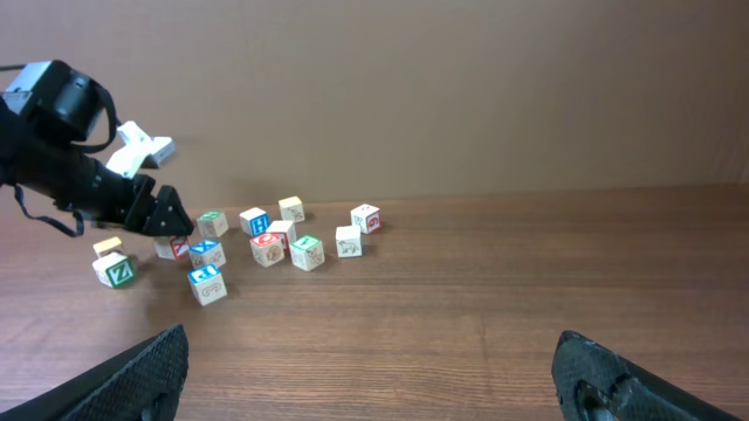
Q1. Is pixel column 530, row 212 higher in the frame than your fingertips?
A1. Yes

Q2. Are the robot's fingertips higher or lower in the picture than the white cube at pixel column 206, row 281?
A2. Lower

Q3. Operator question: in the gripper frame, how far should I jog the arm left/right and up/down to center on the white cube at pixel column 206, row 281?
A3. 180 millimetres left / 170 millimetres down

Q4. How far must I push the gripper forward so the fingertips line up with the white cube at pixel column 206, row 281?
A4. Approx. 267 millimetres

